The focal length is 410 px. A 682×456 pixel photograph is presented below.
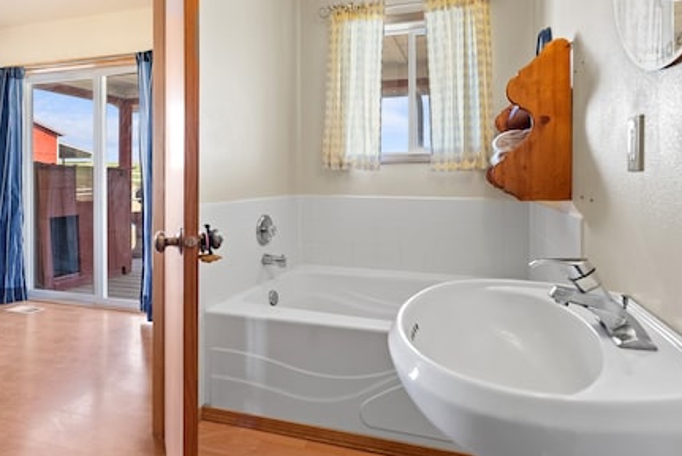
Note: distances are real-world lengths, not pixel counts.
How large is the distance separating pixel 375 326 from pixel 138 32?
123 inches

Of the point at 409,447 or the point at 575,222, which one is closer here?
the point at 575,222

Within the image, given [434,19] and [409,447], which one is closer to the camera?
[409,447]

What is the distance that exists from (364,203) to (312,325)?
3.71 ft

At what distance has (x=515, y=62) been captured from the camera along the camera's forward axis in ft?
7.98

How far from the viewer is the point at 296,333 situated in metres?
1.90

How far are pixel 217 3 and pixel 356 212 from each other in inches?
59.0

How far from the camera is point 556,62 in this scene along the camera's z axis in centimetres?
142

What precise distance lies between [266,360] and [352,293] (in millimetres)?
847

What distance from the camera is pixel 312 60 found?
2.80 metres

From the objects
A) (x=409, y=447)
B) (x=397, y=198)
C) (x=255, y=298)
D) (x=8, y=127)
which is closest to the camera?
(x=409, y=447)

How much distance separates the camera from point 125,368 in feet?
8.51

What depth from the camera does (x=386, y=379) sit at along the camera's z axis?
1.79m

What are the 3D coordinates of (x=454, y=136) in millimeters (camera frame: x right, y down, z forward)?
(724, -580, 2518)

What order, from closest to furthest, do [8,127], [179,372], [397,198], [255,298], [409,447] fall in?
[179,372] → [409,447] → [255,298] → [397,198] → [8,127]

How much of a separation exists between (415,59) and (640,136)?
80.2 inches

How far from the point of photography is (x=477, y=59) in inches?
95.1

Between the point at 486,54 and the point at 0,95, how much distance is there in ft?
13.4

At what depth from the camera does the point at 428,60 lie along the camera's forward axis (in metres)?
2.58

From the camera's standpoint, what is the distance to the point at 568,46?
1.41 metres

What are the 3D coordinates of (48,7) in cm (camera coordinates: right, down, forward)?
(-235, -179, 325)

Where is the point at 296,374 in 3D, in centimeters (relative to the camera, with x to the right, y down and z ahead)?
(-19, 64, 192)

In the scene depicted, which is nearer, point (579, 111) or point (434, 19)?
point (579, 111)
